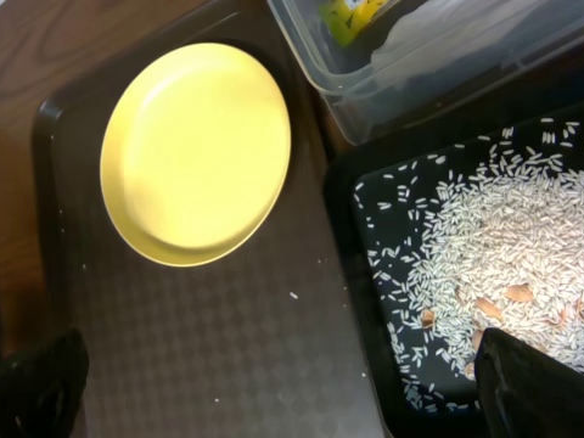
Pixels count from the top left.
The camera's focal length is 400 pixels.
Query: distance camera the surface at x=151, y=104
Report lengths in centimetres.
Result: Relative to the camera, the surface at x=151, y=104 sits at a depth of 35.0 cm.
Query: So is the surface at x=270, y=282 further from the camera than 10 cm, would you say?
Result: Yes.
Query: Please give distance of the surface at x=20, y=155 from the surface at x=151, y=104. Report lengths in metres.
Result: The straight-line distance between the surface at x=20, y=155 and the surface at x=151, y=104 is 0.193 m.
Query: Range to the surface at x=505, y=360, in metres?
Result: The camera is separated from the surface at x=505, y=360 by 0.086 m.
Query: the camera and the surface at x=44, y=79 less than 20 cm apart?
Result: No.
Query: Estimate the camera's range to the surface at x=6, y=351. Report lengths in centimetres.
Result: The camera sees the surface at x=6, y=351 at a depth of 40.1 cm.
